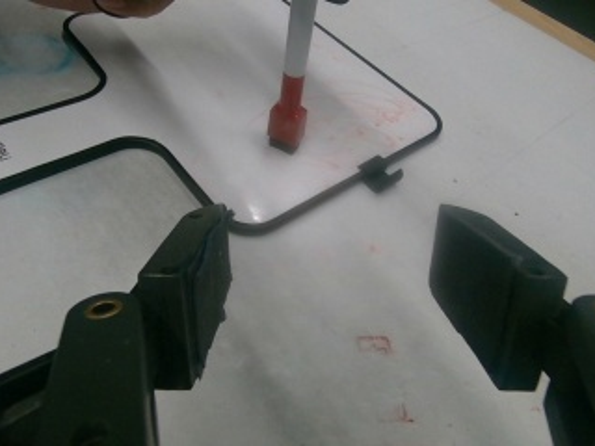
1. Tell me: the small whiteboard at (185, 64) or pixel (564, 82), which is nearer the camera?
the small whiteboard at (185, 64)
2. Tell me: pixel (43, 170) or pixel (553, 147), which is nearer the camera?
pixel (43, 170)
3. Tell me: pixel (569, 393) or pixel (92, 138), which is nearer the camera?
pixel (569, 393)
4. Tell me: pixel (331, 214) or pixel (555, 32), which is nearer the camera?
pixel (331, 214)
